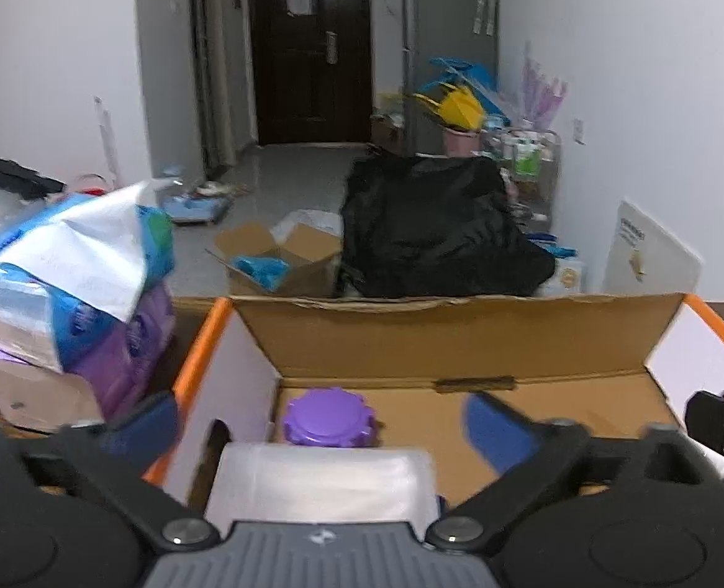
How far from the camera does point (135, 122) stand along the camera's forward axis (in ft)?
7.124

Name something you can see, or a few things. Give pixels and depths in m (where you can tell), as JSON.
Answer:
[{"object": "purple cap", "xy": [328, 416], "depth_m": 0.259}, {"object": "translucent white container", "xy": [323, 484]}, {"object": "open cardboard box", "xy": [456, 346], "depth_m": 0.294}]

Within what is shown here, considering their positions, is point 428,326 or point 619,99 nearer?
point 428,326

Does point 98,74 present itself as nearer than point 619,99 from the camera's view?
No

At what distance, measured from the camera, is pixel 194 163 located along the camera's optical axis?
297.7 centimetres

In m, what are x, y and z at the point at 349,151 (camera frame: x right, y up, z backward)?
(-0.100, 1.300, -4.122)

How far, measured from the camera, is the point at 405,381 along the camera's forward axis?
0.305 m

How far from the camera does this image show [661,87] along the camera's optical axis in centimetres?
93.7

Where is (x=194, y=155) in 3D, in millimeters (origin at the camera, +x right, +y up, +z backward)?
(-1152, 962, -2977)

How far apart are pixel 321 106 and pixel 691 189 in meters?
3.854

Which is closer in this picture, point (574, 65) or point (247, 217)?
point (574, 65)

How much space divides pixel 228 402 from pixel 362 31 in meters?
4.387

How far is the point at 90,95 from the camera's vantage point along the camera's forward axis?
2070 millimetres

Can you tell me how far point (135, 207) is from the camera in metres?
0.235

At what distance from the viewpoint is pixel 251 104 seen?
4.177 m

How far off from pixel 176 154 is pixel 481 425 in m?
2.958

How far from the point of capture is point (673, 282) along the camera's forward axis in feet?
3.102

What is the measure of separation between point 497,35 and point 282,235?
5.799ft
